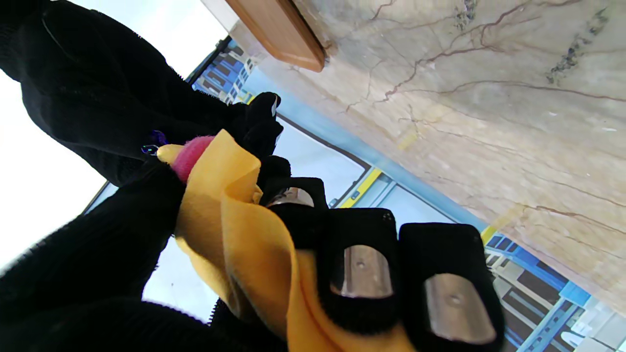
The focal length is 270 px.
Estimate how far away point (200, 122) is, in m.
0.182
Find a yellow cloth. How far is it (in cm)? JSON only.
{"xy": [233, 238], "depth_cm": 7.7}
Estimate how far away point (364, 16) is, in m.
0.218
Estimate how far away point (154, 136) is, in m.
0.120
